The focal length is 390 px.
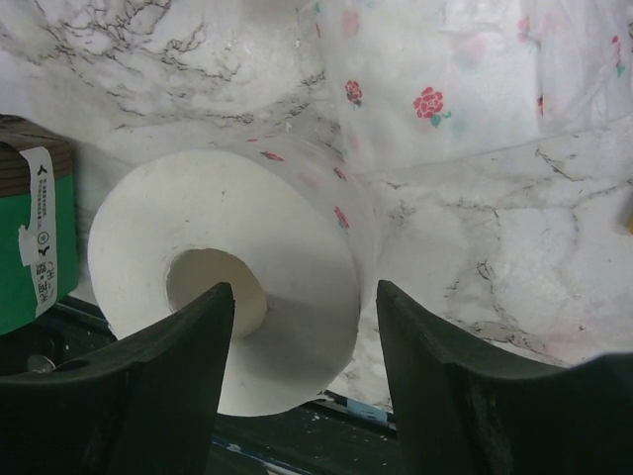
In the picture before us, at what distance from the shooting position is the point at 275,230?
13.2 centimetres

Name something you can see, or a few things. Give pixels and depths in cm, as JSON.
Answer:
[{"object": "speckled roll", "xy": [158, 237], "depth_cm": 14.3}]

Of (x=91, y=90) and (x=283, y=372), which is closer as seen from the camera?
(x=283, y=372)

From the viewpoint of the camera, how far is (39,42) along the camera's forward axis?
253 millimetres

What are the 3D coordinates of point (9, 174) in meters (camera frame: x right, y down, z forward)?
(-0.167, -0.035, 0.207)

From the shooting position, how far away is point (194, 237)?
13.9 centimetres

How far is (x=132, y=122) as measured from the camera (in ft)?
0.839

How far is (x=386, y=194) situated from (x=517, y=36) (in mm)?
130

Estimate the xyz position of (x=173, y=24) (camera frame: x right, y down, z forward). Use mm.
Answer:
(-88, -130, 232)

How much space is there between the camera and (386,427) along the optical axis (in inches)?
11.45

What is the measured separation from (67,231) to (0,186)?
0.194ft

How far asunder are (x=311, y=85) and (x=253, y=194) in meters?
0.123

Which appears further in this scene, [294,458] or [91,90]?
[294,458]

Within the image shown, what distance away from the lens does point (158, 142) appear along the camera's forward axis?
10.07 inches

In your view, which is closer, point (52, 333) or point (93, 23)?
point (93, 23)

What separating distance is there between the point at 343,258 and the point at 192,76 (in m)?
0.175

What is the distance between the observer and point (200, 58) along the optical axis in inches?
9.23

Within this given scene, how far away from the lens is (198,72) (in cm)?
23.7
